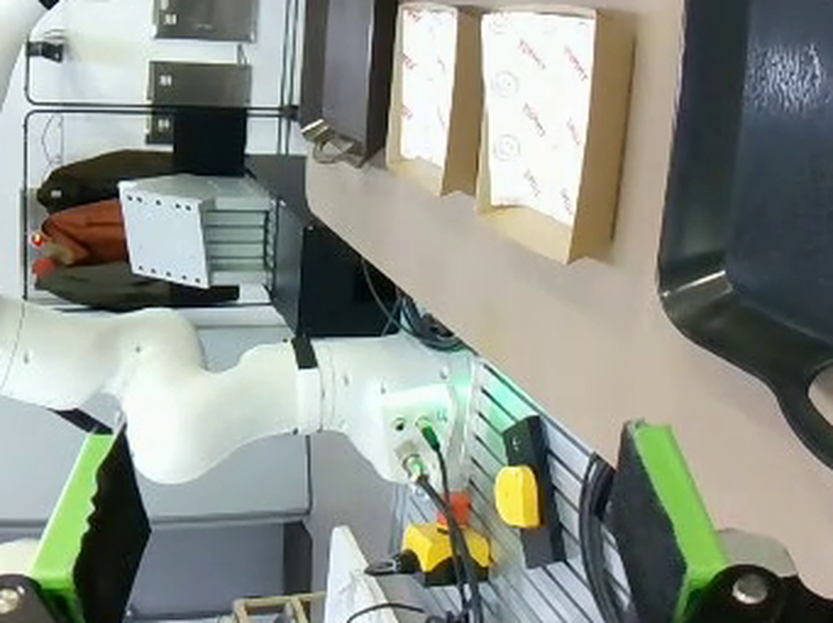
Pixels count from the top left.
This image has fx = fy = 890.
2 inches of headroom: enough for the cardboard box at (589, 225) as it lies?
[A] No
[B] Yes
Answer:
B
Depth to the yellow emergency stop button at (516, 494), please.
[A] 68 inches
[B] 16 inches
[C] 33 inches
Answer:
C
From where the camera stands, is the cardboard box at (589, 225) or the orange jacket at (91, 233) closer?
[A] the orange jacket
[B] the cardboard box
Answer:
B
